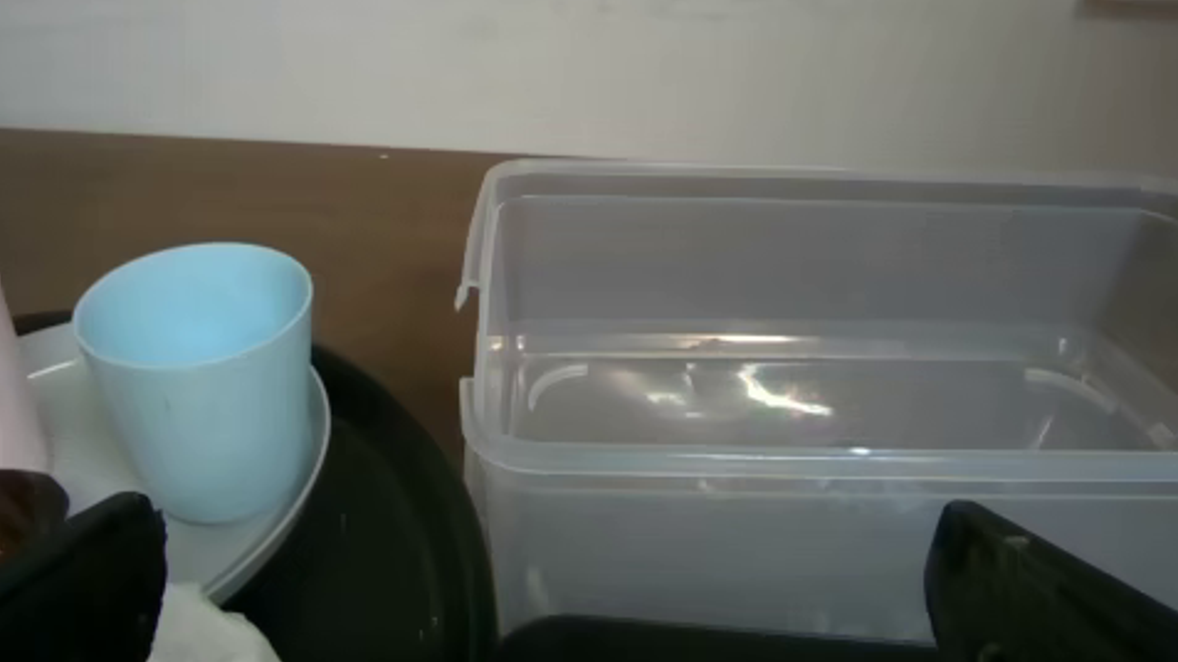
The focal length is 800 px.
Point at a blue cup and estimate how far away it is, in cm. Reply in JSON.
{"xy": [193, 319], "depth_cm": 30.1}
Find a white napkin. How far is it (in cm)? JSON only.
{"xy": [211, 655], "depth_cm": 20.9}
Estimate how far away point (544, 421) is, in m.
0.35
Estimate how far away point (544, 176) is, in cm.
34.6
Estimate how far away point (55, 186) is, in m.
0.55
